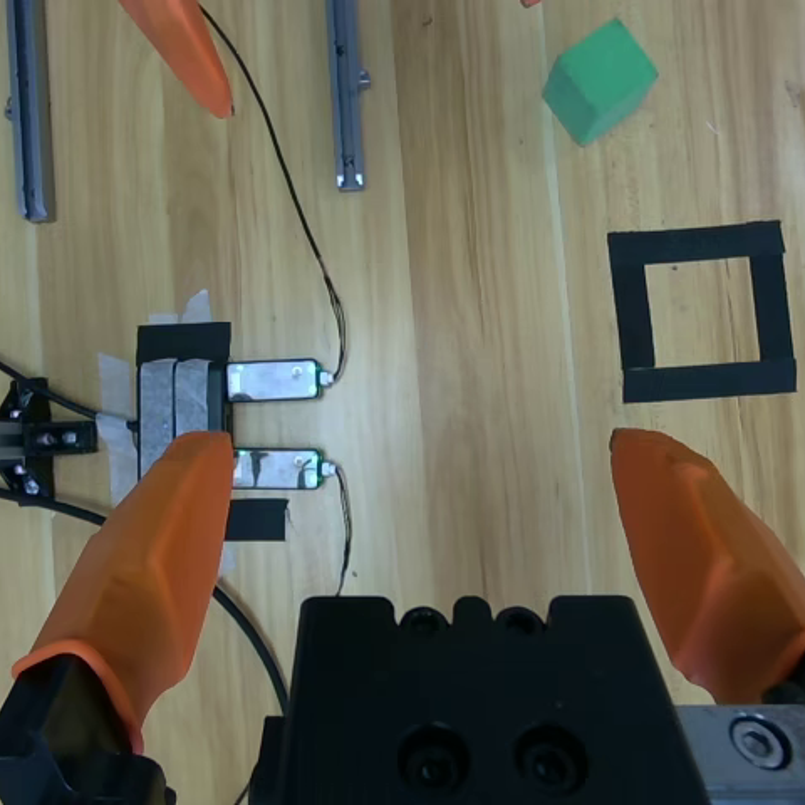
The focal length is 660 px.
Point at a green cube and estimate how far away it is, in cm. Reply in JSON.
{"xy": [604, 76], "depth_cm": 35.1}
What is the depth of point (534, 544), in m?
0.39
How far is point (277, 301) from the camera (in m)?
0.39
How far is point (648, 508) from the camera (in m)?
0.13
